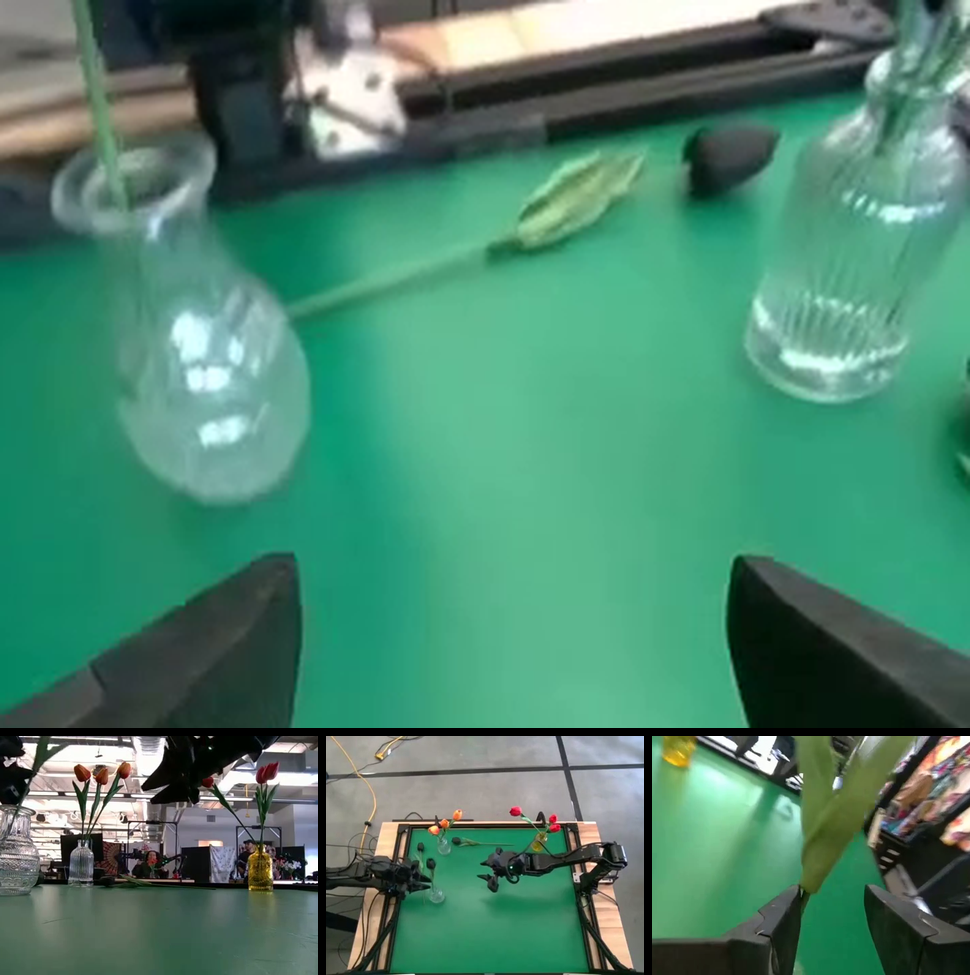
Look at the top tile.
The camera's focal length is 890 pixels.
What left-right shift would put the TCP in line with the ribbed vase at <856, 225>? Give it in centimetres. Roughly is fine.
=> It's 14cm to the right.
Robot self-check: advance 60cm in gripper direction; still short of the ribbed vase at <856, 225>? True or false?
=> False
